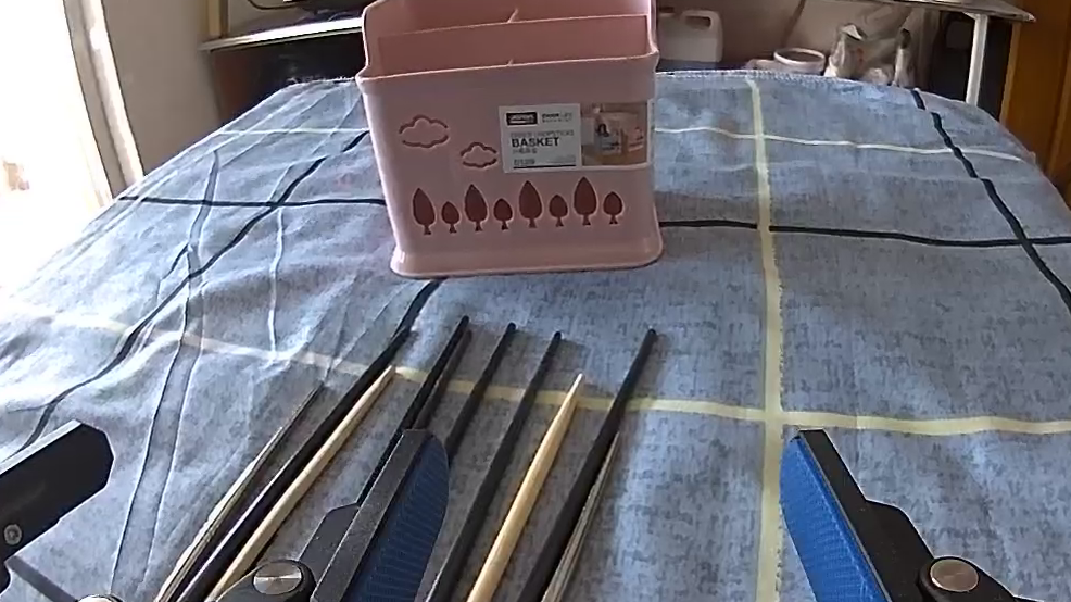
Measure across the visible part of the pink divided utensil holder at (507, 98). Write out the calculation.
True size ≈ 13.5 cm
Edges: (370, 131), (650, 118)
Size in the image = √((650 - 370)² + (131 - 118)²) = 280 px
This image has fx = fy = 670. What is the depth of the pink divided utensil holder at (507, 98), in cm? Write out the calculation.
Depth = focal length × true size / size in the image = 670 × 13.5 / 280 = 32.3 cm
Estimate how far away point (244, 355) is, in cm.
28.5
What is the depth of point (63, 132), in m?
1.153
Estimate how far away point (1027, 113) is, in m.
1.234
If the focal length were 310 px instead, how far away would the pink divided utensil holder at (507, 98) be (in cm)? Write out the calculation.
Depth = focal length × true size / size in the image = 310 × 13.5 / 280 = 14.9 cm
